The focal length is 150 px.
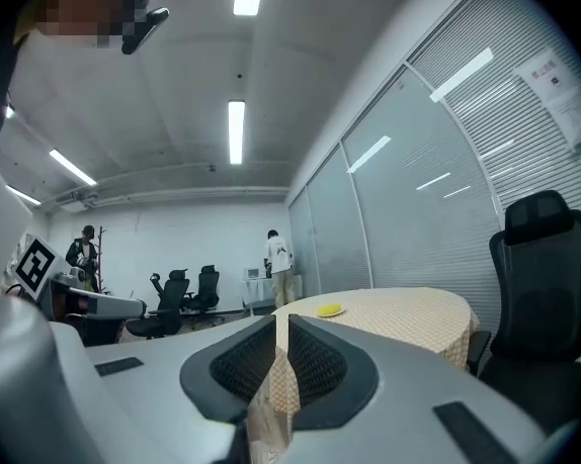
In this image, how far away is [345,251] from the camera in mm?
1720

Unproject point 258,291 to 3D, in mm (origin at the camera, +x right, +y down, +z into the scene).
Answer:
(-577, 1090, 2636)

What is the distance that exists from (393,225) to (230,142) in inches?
89.24

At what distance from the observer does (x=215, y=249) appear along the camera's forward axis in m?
3.034

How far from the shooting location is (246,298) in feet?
8.373

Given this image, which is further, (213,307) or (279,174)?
(279,174)

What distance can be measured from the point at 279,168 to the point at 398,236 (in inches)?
123.98

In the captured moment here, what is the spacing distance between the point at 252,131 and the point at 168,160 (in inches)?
83.47

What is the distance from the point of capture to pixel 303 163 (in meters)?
2.678

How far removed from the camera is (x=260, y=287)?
266.6 cm

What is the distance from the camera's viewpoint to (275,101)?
2.165 m

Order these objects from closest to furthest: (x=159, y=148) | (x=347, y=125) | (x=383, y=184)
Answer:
1. (x=383, y=184)
2. (x=347, y=125)
3. (x=159, y=148)

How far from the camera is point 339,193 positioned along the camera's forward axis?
1.790 m

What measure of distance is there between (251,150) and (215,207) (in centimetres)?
153.1

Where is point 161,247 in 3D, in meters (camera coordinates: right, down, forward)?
(-2.793, 0.302, 2.695)

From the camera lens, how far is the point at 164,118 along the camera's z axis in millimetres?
1920

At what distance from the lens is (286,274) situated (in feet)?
8.759

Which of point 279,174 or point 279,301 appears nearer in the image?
point 279,301

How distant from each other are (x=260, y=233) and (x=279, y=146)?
1.985 m

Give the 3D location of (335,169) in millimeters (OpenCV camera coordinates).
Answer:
(568, -790, 1838)

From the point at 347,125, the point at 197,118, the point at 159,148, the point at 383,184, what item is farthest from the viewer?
the point at 159,148

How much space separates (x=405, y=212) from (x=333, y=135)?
4.460 ft

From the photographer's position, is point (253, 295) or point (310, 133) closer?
point (310, 133)
